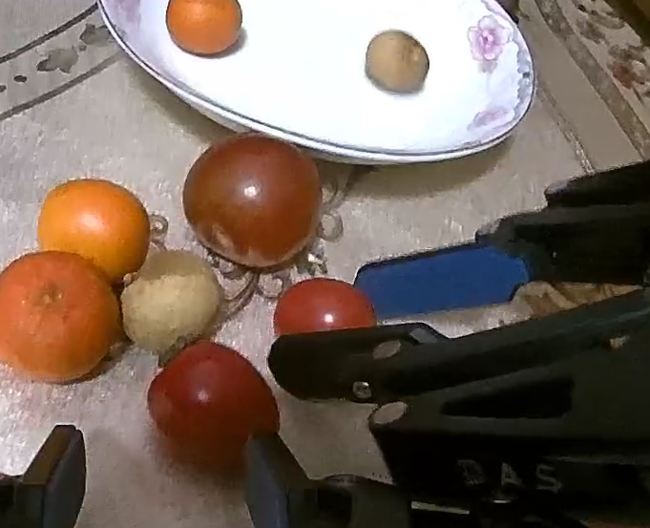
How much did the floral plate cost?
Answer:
Can't tell from the photo.
Please tell me the depth of the brown longan at (397, 59) as seen from the camera. In centimeters, please. Reply in plain English.
Answer:
Its depth is about 27.9 cm.
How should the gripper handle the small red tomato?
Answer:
Close on it slowly and gently so that its soft skin isn't crushed or split.
Which is the more faraway one, point (278, 110) or point (48, 338)? Reply in plain English.
Answer:
Point (278, 110), I'd say.
How far apart are the brown longan at (397, 59) and the large dark tomato at (252, 200) in real space, point to point (centimeters)? Reply in plain English.
Answer:
roughly 11.3 cm
depth from camera for the large dark tomato at (252, 200)
In centimeters, please. Reply in plain English.
Answer:
Around 20.2 cm.
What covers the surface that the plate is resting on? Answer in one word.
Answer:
Tablecloth
